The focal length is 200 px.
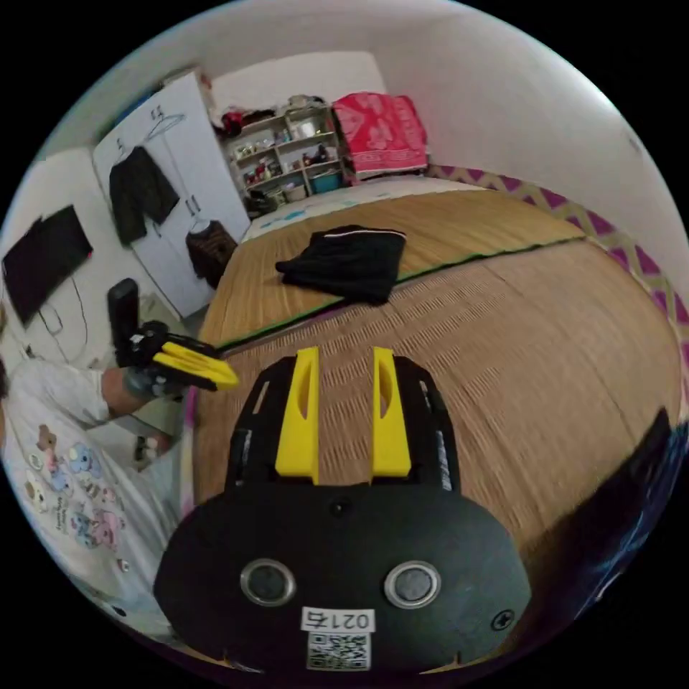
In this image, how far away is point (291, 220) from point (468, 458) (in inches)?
57.25

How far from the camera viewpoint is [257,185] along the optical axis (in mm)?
1592

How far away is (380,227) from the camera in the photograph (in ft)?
2.408

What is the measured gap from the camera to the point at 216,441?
0.965ft

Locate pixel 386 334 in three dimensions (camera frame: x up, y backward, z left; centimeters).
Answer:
(2.9, -37.4, -7.5)

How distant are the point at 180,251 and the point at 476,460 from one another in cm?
254.8

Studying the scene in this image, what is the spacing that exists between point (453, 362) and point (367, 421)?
6.76 inches

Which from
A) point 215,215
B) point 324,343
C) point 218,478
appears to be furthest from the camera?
point 215,215

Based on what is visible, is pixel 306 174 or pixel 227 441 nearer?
pixel 227 441

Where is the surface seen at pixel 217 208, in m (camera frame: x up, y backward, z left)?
(1.308, -1.385, 1.198)

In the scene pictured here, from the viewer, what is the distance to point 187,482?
25.0 cm

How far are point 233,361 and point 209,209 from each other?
192.7 cm

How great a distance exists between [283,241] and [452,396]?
956 millimetres

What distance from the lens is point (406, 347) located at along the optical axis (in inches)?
13.65

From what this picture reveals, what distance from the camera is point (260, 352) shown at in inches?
16.00

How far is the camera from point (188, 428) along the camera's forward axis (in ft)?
1.051

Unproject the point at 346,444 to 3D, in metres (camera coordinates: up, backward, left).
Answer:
(-0.132, -0.264, 0.000)

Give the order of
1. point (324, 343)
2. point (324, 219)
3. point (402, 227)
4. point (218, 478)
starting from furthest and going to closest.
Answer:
point (324, 219)
point (402, 227)
point (324, 343)
point (218, 478)

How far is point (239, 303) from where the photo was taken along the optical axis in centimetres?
56.3

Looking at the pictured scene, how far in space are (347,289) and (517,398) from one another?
0.405 meters

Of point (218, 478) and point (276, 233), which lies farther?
point (276, 233)

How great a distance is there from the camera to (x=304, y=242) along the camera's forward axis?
2.549 feet

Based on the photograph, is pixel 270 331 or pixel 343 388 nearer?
pixel 343 388
